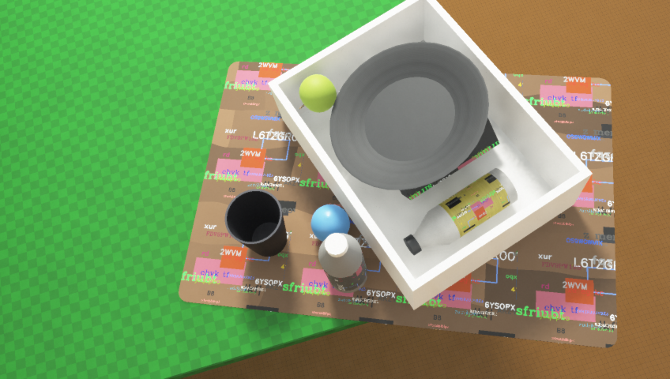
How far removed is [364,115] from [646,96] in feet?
3.777

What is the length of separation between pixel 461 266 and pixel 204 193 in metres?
0.450

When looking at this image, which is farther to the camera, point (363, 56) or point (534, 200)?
point (363, 56)

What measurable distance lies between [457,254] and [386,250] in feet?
0.313

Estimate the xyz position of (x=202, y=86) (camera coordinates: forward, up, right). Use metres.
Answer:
(1.190, 0.187, -0.240)

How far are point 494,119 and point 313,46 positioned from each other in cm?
35.4

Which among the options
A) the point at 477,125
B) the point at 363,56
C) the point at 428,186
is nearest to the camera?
the point at 477,125

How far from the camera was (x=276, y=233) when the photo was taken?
95.9 cm

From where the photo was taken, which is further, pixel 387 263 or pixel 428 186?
pixel 428 186

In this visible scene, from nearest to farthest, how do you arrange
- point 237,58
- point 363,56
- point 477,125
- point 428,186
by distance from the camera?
1. point 477,125
2. point 428,186
3. point 363,56
4. point 237,58

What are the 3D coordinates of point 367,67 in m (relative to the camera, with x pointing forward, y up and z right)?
(1.043, 0.194, 0.052)

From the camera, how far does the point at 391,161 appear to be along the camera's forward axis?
0.982 m

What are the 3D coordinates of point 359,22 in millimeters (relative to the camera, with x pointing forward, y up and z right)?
(1201, 306, 46)

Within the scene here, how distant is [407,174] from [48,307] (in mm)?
618

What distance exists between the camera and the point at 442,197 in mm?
1048

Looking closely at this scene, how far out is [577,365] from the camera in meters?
1.579

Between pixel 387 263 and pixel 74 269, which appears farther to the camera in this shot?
pixel 74 269

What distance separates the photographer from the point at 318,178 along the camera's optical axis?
1090 millimetres

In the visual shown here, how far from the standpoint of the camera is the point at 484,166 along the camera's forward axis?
41.66 inches

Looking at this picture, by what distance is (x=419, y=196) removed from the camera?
1053 mm

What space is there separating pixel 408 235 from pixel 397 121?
176 mm

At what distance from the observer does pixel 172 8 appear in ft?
4.160

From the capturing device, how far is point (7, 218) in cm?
113.5
